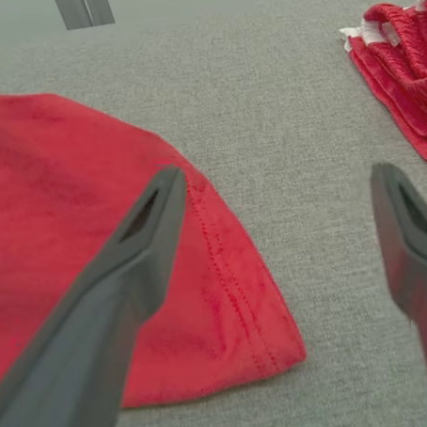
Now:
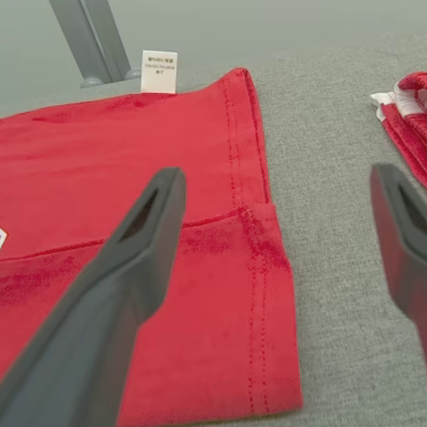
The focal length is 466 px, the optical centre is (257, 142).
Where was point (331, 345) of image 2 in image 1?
[289, 221]
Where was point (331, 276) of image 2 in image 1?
[293, 170]
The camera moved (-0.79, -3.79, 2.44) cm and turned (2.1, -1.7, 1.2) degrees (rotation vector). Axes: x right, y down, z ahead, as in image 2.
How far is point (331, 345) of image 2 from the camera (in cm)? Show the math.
In image 1: (289, 221)
Lens distortion: small
Without the rotation = (289, 221) rotated by (-2.1, 1.7, -1.2) degrees = (305, 238)
Disparity in y = 238 − 345 = -107 px
Pixels from centre = 238 − 142 = 96 px
Depth = (focal length × move down − pixels from centre × move ahead) / disparity = (466 × (-3.79) − 96 × 2.44) / (-107) = (-1766.14 − 234.24) / (-107) = -2000.38 / (-107) = 18.7 cm
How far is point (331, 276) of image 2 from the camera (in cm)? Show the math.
In image 1: (293, 170)
Lens distortion: small
Without the rotation = (293, 170) rotated by (-2.1, 1.7, -1.2) degrees = (308, 186)
Disparity in y = 186 − 276 = -90 px
Pixels from centre = 186 − 142 = 44 px
Depth = (focal length × move down − pixels from centre × move ahead) / disparity = (466 × (-3.79) − 44 × 2.44) / (-90) = (-1766.14 − 107.36) / (-90) = -1873.5 / (-90) = 20.8 cm
